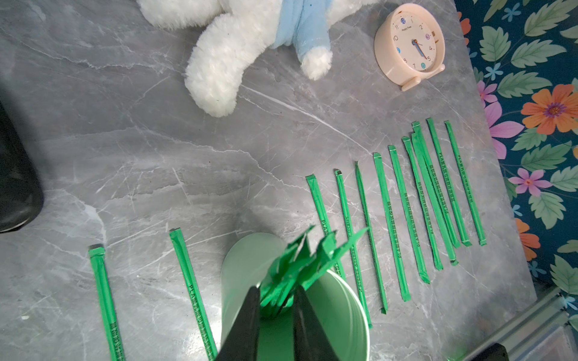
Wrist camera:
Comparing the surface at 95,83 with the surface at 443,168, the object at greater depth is the surface at 443,168.
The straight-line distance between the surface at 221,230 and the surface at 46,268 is 184 mm.
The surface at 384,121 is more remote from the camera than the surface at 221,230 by 93 mm.
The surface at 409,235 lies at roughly 351 mm from the camera.
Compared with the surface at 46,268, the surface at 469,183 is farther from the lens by 188 mm.
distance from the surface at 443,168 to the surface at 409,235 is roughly 146 mm
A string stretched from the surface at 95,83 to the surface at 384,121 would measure 430 mm.
